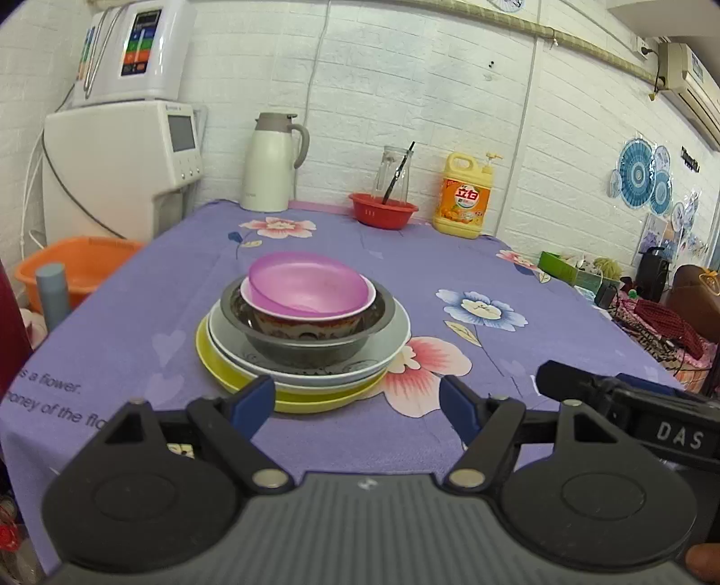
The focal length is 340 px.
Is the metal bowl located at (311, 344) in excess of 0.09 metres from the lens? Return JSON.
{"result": true}
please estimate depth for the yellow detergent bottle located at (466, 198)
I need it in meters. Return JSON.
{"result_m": 0.877}
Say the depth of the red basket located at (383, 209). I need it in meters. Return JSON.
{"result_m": 0.784}
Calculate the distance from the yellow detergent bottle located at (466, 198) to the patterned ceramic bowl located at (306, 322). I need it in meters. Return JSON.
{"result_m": 0.776}
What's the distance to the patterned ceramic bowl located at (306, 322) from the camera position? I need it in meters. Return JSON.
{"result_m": 0.227}
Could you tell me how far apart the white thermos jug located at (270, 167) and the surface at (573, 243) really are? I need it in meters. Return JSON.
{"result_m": 1.108}
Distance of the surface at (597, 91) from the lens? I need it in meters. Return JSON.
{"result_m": 0.860}
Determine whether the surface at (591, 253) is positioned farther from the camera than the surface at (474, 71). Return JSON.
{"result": true}
